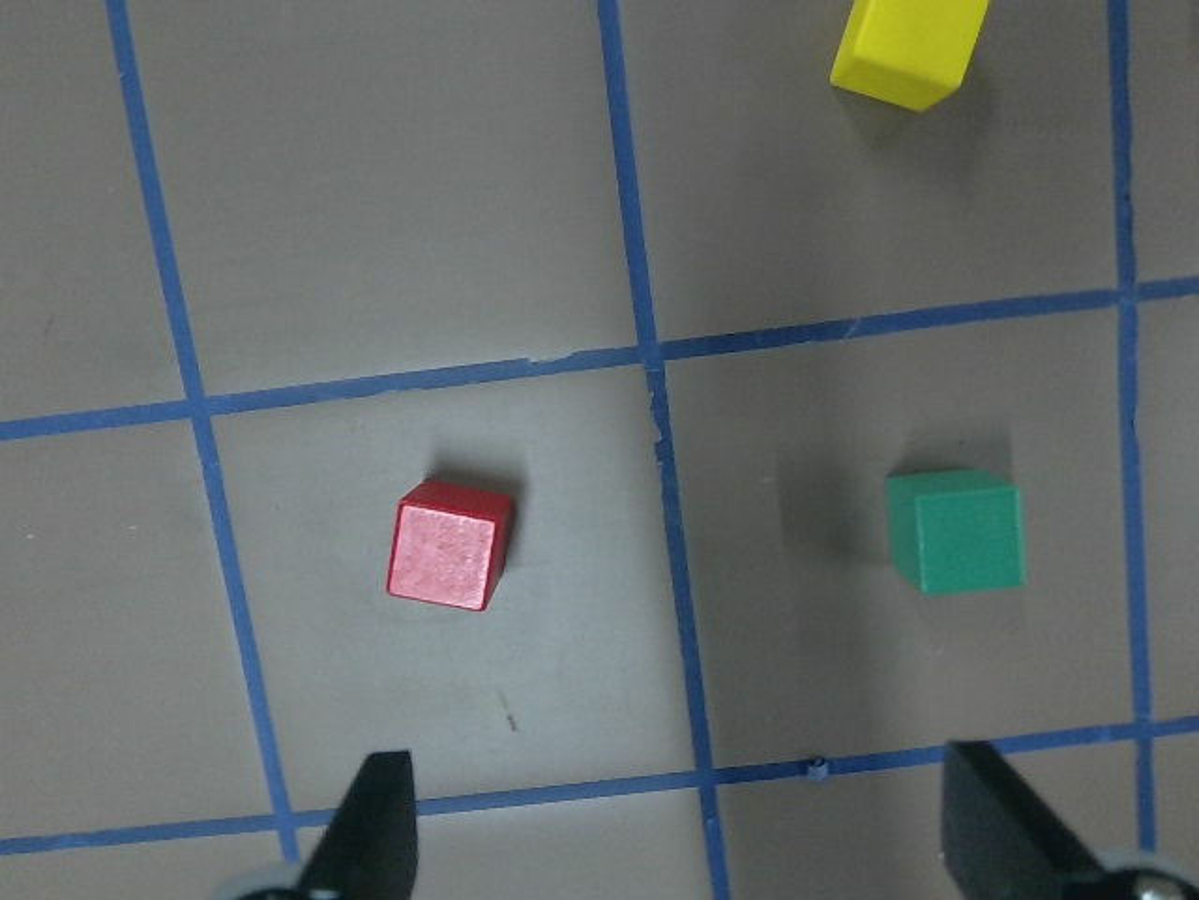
Find the depth of the red block.
Answer:
Approximately 40.2 centimeters
The green cube @ (956, 520) width?
Answer:
Approximately 6.0 centimeters
Depth reading at the yellow cube @ (905, 51)?
Answer:
Approximately 36.0 centimeters
Looking at the red block, how wide is it?
Answer:
Approximately 5.2 centimeters
What distance is the green cube @ (956, 520) from the camera at?
Answer:
Approximately 39.8 centimeters
